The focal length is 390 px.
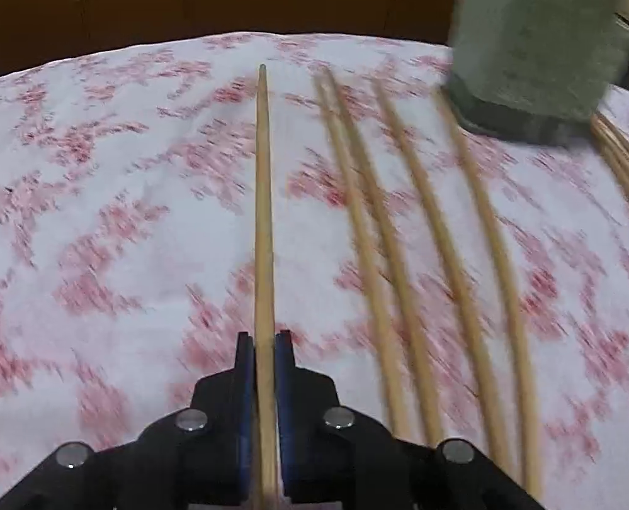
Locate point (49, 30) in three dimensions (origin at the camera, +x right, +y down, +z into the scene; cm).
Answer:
(-92.7, -82.5, 97.6)

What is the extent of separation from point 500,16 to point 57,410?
27.8 cm

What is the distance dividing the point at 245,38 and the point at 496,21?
0.207 m

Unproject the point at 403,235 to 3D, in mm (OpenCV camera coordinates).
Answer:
(40, -9, 170)

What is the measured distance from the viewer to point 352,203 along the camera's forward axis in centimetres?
17.6

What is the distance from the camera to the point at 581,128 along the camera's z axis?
0.229 metres

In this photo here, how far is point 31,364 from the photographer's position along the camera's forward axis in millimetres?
114

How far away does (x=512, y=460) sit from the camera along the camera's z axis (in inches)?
4.39

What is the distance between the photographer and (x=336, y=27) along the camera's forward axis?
122.6 centimetres

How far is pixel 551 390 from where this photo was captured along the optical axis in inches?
5.08

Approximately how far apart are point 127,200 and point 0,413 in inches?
4.48

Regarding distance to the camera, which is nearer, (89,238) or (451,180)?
(89,238)

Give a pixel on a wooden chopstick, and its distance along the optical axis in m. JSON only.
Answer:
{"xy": [263, 217], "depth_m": 0.166}

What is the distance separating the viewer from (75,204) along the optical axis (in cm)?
16.4

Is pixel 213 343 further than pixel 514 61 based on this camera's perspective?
No

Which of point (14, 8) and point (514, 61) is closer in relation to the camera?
point (514, 61)

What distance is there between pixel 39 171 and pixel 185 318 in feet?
0.447

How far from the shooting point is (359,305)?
0.146 meters
